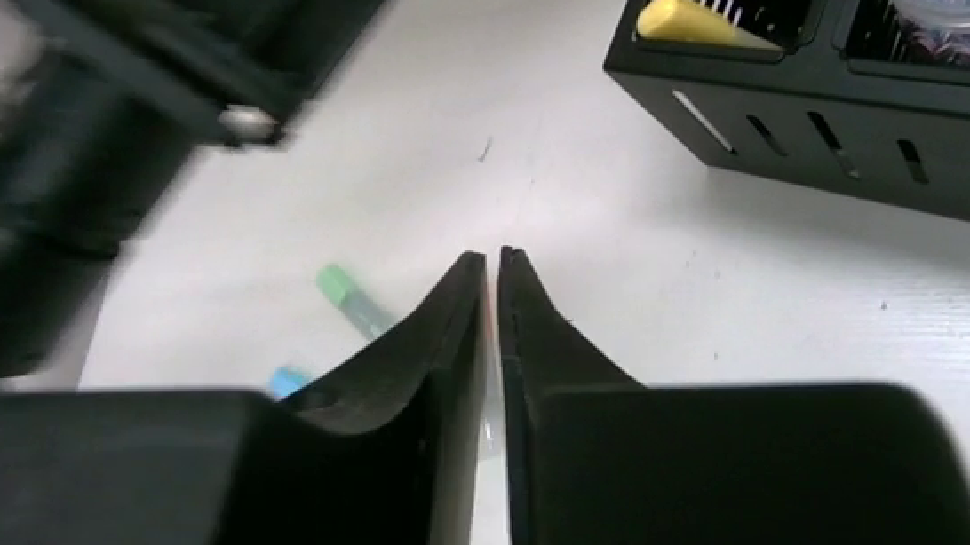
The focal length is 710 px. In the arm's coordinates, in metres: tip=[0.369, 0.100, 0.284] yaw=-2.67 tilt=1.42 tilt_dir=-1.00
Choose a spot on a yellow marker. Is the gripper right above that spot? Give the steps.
Yellow marker: at (670, 18)
Where the gripper would land: (824, 430)
Gap right in the picture ≈ 0.005 m, ignoring height (the point only appears left of the landing spot because of the viewpoint)
Gap up in the picture ≈ 0.151 m
Picture right, in the arm's axes = (cos(yaw), sin(yaw)) = (cos(-2.67), sin(-2.67)) = (-0.891, -0.454)
Picture up, in the arm's axes = (-sin(yaw), cos(yaw)) = (0.454, -0.891)
Move = gap right × picture right + gap up × picture up = 0.005 × (-0.891, -0.454) + 0.151 × (0.454, -0.891) = (0.064, -0.137) m
Goal = tip + move = (0.369, 0.100) + (0.064, -0.137) = (0.433, -0.037) m
Length of the move = √(0.064² + (-0.137)²) = 0.151 m
Lined up (within 0.02 m)? 0.151 ≥ 0.02, so no
